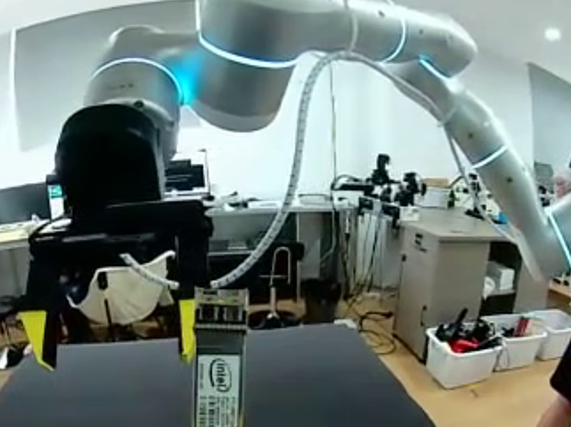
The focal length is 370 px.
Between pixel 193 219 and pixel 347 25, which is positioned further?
pixel 347 25

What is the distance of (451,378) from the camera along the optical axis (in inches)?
64.44

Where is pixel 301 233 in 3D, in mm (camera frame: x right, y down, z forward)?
(125, 157, 2935)

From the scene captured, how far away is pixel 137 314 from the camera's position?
65.67 inches

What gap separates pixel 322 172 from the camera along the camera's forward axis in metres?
3.143

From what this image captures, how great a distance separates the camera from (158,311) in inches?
79.73

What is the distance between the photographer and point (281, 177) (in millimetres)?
3075

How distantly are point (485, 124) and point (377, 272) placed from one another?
249.7 centimetres

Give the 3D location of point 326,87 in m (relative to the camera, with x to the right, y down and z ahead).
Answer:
(0.377, -1.095, 3.077)

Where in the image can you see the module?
(214,382)

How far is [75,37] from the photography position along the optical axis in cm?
263.1

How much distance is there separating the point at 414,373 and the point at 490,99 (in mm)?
2914

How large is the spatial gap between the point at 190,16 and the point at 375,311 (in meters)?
2.828

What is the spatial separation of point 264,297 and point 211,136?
4.412 feet

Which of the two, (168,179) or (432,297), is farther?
(168,179)

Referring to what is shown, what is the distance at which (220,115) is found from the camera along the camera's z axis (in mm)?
370

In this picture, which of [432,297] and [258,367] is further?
[432,297]

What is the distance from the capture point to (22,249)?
270.7 cm
